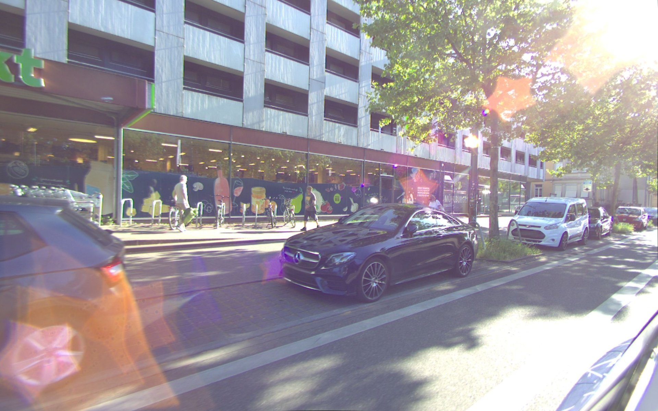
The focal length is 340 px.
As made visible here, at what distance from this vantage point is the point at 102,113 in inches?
378

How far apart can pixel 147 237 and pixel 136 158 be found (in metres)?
14.8

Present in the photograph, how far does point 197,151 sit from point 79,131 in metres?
5.67

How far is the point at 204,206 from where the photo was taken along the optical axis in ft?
43.6

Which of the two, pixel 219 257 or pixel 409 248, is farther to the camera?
pixel 219 257

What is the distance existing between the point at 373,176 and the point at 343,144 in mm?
10196

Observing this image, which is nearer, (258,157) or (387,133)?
(258,157)

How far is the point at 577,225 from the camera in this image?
12364 millimetres

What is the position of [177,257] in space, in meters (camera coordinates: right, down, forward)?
(-3.30, 1.21, 7.61)

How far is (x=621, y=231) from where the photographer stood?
18499mm

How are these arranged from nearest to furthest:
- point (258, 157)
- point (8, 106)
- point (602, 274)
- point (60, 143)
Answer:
1. point (602, 274)
2. point (8, 106)
3. point (60, 143)
4. point (258, 157)

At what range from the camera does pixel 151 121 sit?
12.1 metres

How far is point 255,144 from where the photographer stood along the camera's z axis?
578 inches

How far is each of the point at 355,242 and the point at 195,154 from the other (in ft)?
52.2

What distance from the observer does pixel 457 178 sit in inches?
1093

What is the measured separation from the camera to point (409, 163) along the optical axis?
21.7 meters

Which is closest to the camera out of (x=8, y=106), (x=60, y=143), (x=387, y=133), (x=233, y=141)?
(x=8, y=106)

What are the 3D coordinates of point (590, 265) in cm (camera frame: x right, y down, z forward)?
(661, 154, 847)

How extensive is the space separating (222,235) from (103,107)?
4583 mm

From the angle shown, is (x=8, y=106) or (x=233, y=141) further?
(x=233, y=141)

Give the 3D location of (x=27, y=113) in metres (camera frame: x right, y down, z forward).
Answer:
(-8.62, -2.46, 9.87)

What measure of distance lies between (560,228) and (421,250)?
8314mm

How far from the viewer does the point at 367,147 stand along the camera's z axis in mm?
19176
